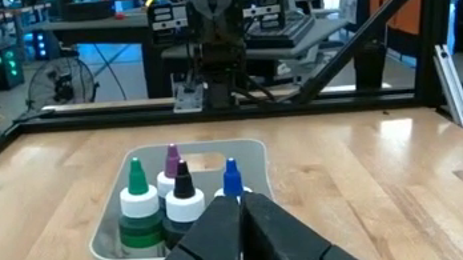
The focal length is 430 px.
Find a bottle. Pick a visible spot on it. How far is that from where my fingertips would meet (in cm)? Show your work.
Where the fingertips would meet: pixel (234, 204), depth ≈ 11.0 cm
Bottle: pixel (140, 224), depth ≈ 30.9 cm
Forward = object depth − fingertip depth = 30.9 − 11.0 = 19.9 cm
Right of the fingertips ≈ -4.9 cm
Down from the fingertips ≈ 4.9 cm
Straight-line distance = √(forward² + right² + down²) = √(19.9² + (-4.9)² + 4.9²) = 21.1 cm
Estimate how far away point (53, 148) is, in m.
0.713
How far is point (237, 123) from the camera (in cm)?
75.3
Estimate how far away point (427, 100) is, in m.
0.752
